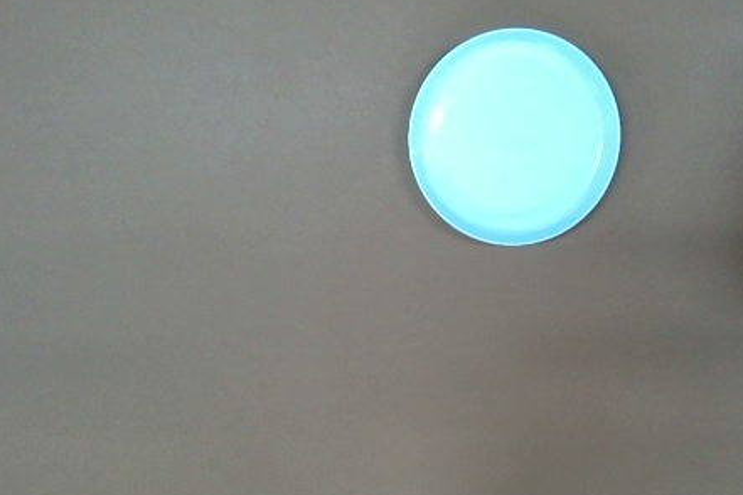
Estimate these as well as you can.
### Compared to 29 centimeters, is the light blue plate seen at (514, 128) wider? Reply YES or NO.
NO.

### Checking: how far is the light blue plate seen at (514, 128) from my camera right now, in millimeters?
582 millimeters.

